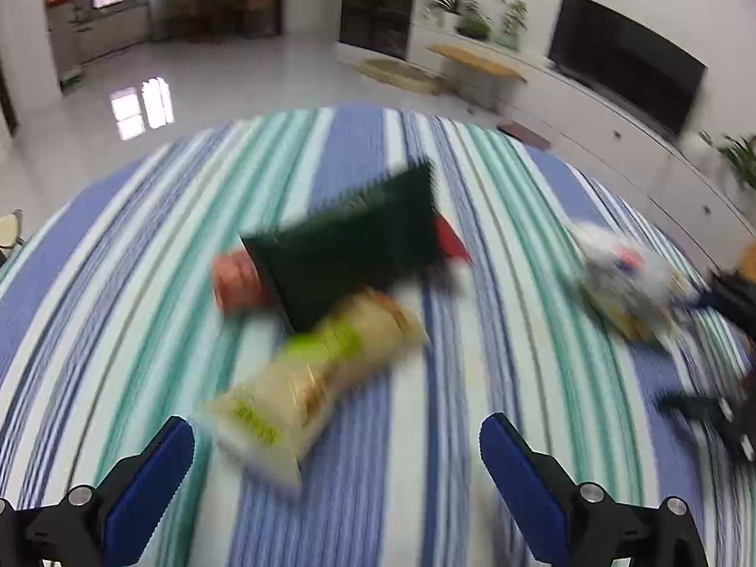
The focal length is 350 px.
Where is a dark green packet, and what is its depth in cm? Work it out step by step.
Position in the image: (378, 235)
Edge pixels: (267, 288), (435, 215)
Span in the image = sqrt((435 - 267)^2 + (288 - 215)^2) = 183 px
True span: about 7.9 cm
Depth = focal length * true span / span in the image = 350 * 7.9 / 183 = 15.1 cm
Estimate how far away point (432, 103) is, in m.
1.628
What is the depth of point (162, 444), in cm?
9.1
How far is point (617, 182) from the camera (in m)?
1.335
